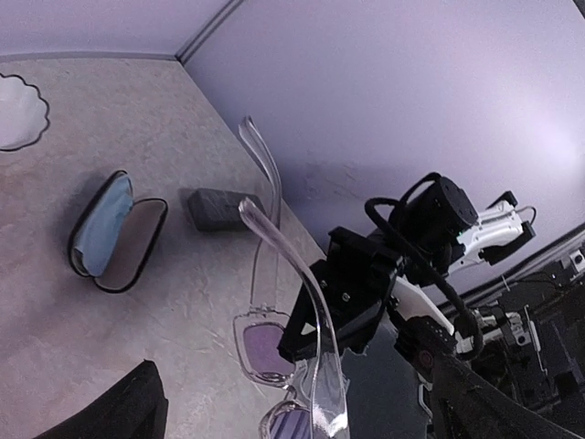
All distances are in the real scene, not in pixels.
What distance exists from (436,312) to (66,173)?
0.460 m

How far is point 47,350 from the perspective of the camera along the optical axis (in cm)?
24.1

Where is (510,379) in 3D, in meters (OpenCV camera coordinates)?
(2.533, 1.856, 2.855)

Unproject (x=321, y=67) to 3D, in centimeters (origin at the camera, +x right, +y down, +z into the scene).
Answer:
(6.7, -36.9, 72.1)

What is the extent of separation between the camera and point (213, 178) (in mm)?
620

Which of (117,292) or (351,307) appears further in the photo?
(117,292)

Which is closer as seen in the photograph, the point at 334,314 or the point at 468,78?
the point at 334,314

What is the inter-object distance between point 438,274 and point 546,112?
1.996 feet

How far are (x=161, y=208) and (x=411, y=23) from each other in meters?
0.656

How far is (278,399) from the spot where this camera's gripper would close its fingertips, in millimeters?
416

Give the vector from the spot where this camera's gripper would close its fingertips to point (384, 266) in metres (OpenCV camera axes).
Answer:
(0.067, -0.016, 0.140)

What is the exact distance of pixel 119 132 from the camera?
18.74 inches

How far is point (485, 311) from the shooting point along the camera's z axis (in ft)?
2.551

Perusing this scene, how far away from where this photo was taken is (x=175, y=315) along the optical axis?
395 millimetres

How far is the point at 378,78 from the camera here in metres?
0.687

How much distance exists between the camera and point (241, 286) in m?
0.525

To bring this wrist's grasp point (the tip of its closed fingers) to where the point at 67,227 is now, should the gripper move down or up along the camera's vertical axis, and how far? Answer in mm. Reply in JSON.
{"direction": "up", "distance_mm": 42}

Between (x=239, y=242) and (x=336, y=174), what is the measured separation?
0.346 metres

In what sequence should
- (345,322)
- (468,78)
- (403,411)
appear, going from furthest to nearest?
(403,411) → (468,78) → (345,322)

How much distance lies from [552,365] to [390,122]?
3792 millimetres

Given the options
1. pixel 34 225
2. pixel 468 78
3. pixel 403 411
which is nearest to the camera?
pixel 34 225

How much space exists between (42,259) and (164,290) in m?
0.168

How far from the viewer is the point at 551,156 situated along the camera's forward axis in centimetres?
59.7

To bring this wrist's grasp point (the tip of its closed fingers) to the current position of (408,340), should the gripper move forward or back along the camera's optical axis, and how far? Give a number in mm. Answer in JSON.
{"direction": "forward", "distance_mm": 129}

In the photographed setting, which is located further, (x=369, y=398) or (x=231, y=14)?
(x=231, y=14)

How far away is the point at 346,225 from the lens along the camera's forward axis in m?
0.846

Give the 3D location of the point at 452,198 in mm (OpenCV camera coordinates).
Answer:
(155, -22, 290)
